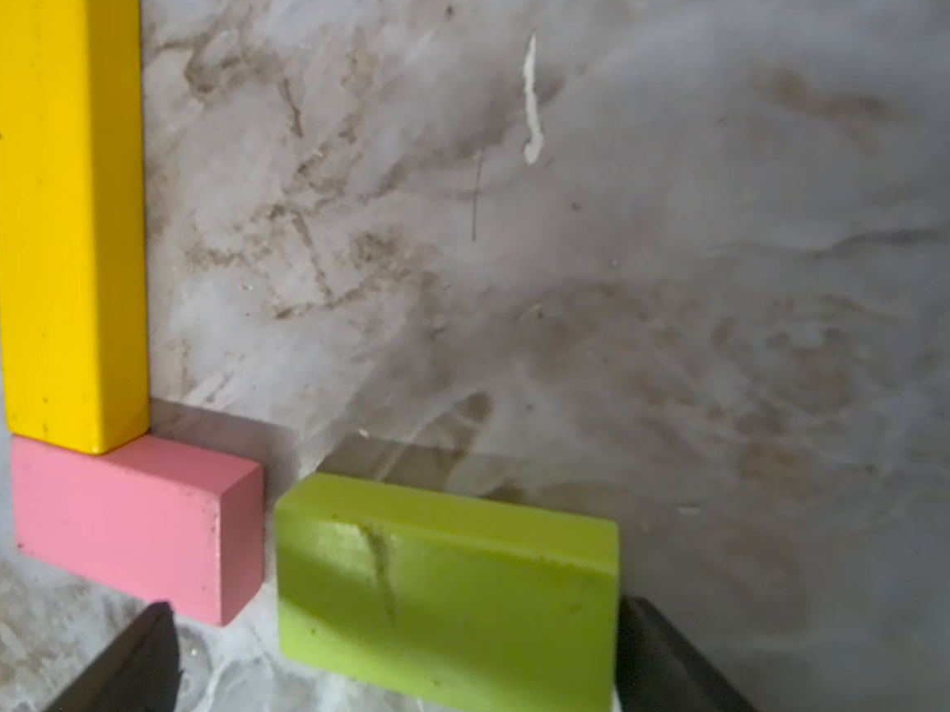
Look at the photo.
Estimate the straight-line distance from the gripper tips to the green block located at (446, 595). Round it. About 1 cm straight-line.
